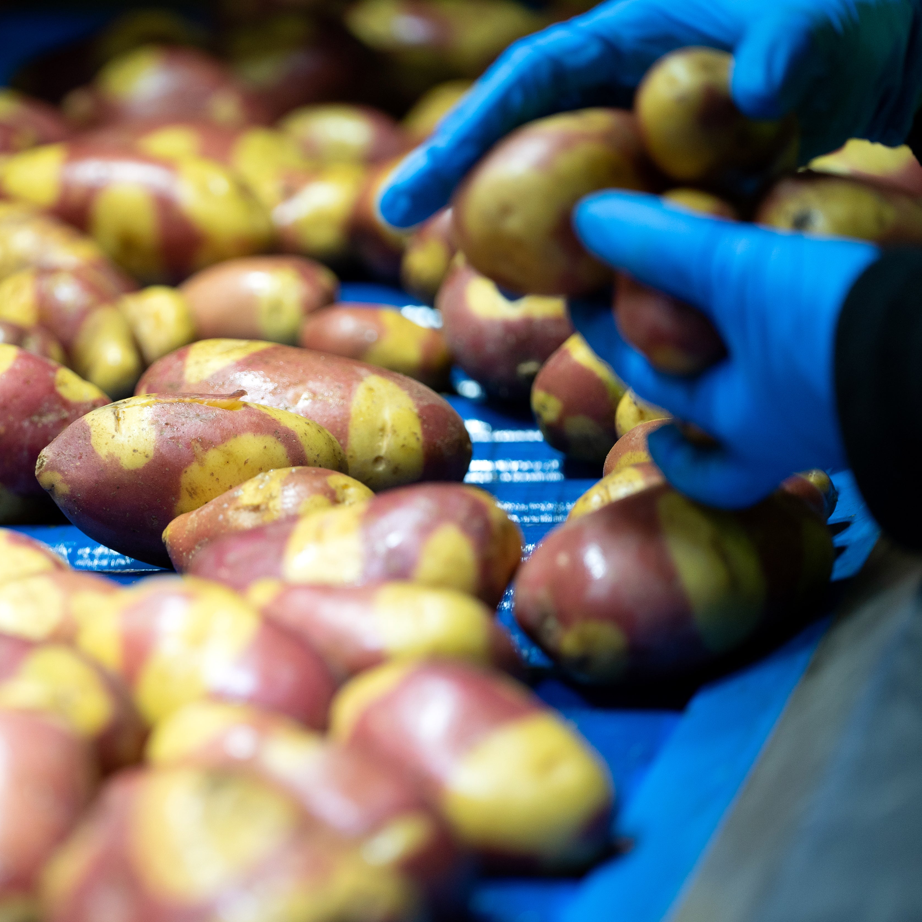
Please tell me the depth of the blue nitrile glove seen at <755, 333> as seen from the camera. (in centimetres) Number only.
58.4
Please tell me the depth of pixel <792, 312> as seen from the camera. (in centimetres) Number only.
57.5
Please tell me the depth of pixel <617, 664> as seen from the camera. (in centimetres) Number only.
61.5
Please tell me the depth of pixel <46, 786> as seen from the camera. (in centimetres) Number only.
51.6
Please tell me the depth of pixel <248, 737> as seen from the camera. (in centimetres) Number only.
52.8
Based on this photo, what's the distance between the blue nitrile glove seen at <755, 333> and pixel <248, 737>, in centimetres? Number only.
19.1
